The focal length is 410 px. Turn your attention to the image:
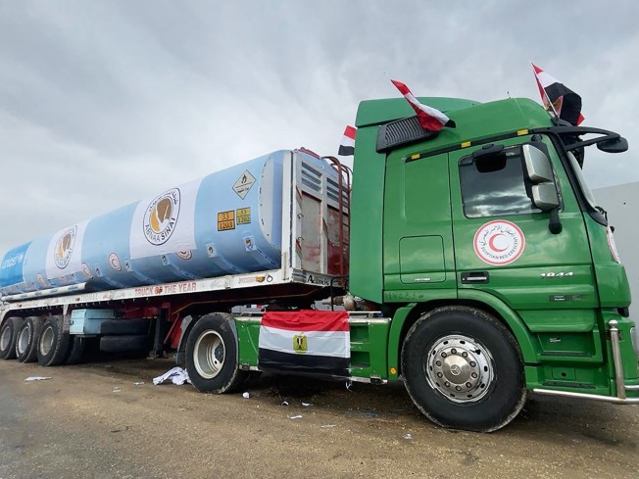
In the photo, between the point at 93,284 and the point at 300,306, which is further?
the point at 93,284

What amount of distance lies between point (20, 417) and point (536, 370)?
206 inches

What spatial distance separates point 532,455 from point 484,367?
688mm

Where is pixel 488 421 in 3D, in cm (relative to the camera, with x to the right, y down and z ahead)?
(142, 153, 346)

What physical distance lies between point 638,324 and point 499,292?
21.1ft

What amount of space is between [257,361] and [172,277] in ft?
7.34

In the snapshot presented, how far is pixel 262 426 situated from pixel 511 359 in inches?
91.8

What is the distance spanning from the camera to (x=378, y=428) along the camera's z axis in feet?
12.5

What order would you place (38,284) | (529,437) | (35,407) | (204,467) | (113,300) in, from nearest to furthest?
(204,467) < (529,437) < (35,407) < (113,300) < (38,284)

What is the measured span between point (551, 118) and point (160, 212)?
5479 millimetres

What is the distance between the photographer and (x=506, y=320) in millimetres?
3489

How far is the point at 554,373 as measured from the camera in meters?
3.34

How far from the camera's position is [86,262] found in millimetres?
7921

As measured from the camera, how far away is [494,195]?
3.73 meters

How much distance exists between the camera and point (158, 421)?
4.11 m

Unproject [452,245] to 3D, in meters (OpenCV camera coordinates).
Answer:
(1.24, 0.05, 3.83)

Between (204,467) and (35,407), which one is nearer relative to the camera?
(204,467)

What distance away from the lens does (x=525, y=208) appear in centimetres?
357

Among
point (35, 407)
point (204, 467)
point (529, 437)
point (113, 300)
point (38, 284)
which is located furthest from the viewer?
point (38, 284)

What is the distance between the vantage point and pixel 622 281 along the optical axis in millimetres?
3263

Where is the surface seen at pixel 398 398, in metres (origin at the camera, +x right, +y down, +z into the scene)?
(0.98, 1.99, 5.13)

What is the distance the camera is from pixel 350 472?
2780mm

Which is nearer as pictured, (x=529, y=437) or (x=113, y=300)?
(x=529, y=437)
